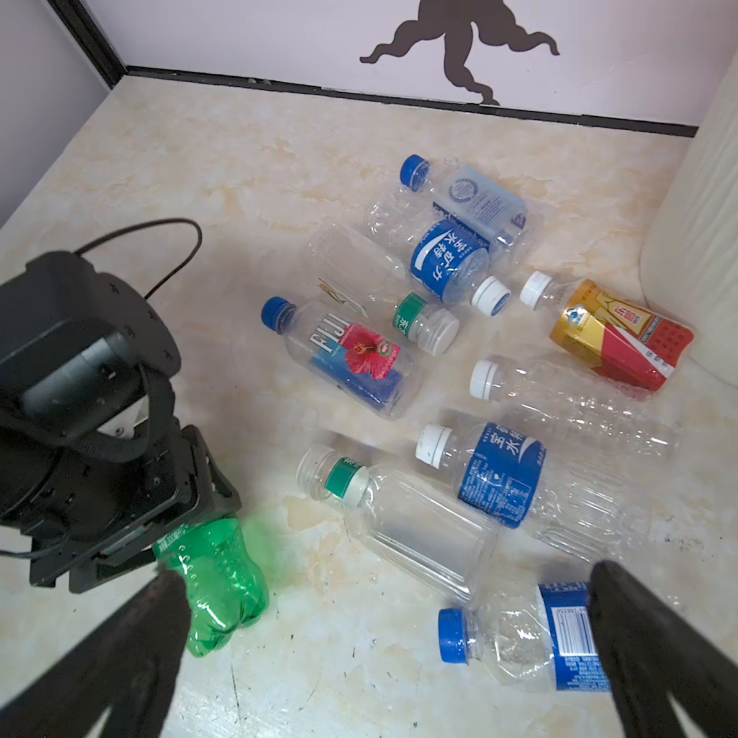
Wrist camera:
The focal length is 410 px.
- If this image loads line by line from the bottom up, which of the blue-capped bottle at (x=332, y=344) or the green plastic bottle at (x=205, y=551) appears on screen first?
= the green plastic bottle
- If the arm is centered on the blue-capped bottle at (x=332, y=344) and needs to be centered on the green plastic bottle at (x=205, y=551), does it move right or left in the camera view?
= left
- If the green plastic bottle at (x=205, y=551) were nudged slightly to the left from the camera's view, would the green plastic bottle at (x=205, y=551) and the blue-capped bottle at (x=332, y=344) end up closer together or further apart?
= further apart
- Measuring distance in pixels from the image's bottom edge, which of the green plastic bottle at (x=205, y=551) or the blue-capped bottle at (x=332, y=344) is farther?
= the blue-capped bottle
